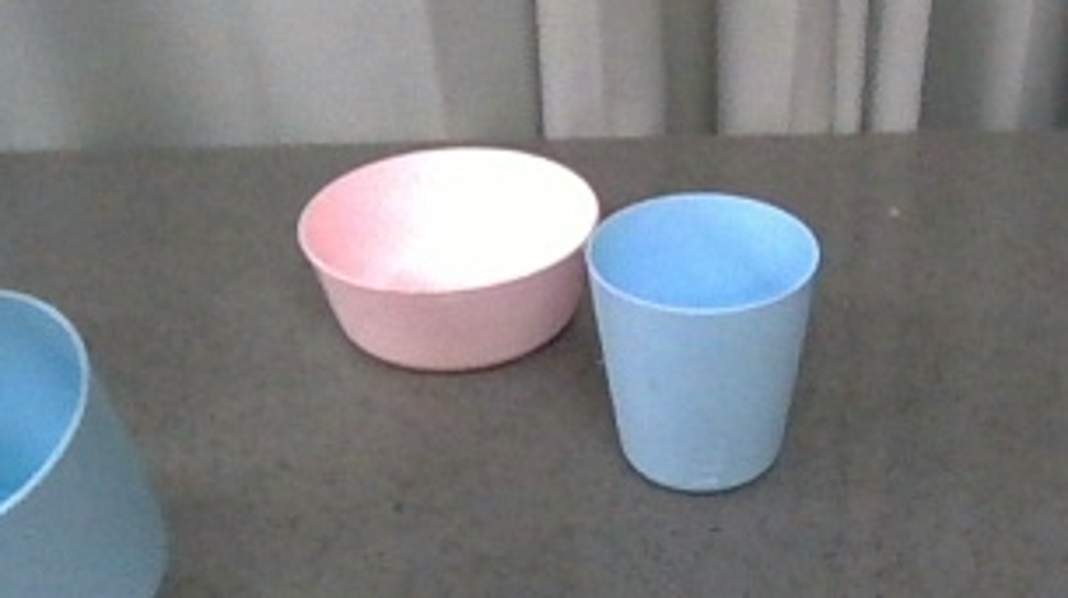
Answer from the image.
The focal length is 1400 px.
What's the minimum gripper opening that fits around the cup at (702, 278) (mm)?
around 64 millimetres

